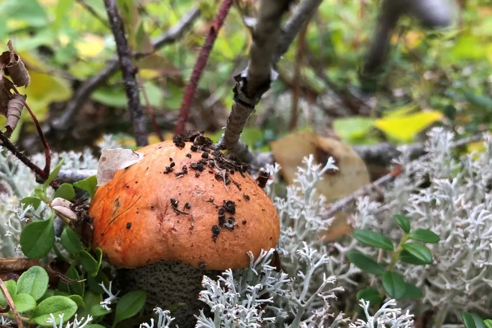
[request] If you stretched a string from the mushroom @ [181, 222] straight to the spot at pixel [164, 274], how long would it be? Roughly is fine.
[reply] 0.03m.
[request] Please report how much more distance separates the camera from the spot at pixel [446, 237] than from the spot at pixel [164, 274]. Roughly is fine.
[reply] 0.04m.
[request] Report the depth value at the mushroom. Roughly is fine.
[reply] 0.18m.
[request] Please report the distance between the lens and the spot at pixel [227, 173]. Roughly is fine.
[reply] 0.19m.
